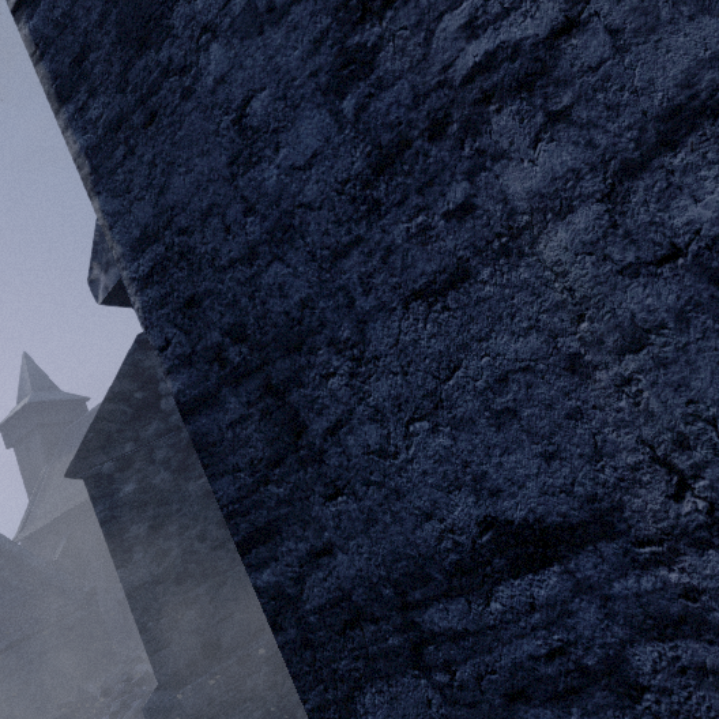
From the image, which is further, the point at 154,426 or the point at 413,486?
the point at 154,426

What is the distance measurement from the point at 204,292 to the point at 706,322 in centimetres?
166

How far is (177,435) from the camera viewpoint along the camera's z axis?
5036 mm

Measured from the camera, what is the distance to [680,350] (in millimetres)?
1211

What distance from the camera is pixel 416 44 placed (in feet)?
4.78

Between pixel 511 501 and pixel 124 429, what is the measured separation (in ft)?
15.8

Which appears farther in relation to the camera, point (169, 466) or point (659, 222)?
point (169, 466)

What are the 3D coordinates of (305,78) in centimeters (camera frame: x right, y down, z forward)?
(-20, -104, 160)

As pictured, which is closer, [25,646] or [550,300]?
[550,300]

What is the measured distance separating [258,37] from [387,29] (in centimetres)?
54

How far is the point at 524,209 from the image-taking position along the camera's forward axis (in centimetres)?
134

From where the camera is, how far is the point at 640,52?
124cm

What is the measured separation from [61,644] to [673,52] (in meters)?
20.7

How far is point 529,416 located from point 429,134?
950mm

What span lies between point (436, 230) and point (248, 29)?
1143 mm

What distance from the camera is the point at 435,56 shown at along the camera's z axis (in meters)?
1.43

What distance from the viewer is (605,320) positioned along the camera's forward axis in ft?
4.17

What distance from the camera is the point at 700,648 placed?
3.95 ft

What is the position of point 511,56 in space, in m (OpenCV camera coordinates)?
(0.45, -0.91, 1.35)

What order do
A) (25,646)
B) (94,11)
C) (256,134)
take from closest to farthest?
(256,134) < (94,11) < (25,646)

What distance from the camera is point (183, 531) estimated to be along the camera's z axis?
475cm

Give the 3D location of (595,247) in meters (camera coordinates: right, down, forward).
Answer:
(0.66, -0.32, 1.28)

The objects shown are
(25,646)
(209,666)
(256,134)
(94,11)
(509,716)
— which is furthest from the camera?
(25,646)
